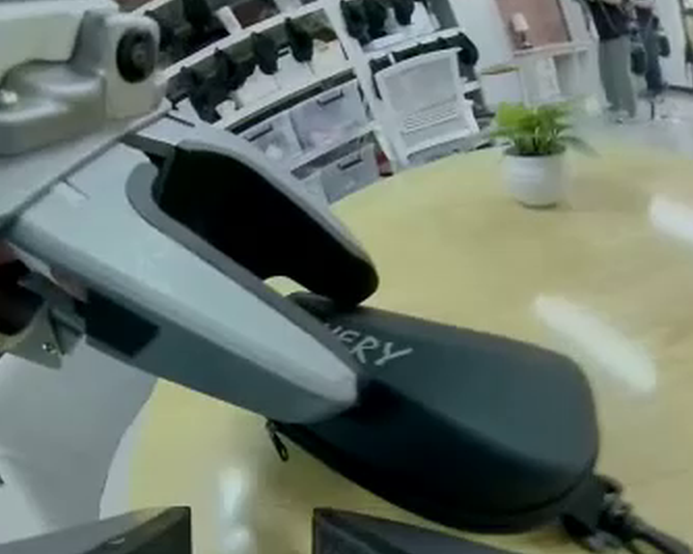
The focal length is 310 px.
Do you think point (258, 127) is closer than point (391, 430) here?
No

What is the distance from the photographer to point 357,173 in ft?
7.668

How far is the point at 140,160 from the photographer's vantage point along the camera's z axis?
0.103 metres

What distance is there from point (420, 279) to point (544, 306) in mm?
87

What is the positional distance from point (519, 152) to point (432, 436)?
252 millimetres

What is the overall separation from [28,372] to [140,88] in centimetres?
56.3

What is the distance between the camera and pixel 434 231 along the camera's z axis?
0.962 ft

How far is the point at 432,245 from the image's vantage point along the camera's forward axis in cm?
27.5

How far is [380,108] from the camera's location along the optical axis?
2263mm

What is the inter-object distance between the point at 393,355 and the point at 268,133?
2.028m

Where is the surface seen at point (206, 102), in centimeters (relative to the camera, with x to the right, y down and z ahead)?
(-78.4, -111.9, 176.6)

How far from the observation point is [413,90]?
5.853 feet

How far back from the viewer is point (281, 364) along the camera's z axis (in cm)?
9.4

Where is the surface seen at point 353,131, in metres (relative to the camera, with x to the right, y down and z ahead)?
(0.077, -0.979, 2.160)

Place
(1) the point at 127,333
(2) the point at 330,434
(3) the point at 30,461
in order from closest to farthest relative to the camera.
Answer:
(1) the point at 127,333 < (2) the point at 330,434 < (3) the point at 30,461

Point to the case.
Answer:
(465, 420)

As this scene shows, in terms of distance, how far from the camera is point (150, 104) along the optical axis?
4.57 inches

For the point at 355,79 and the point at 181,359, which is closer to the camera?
the point at 181,359
